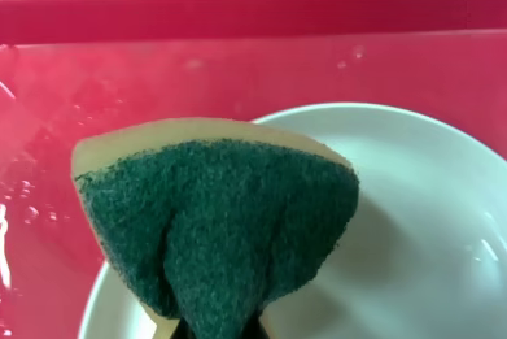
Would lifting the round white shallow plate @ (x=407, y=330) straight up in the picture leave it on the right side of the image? Yes
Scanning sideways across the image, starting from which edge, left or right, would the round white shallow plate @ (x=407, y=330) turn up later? Left
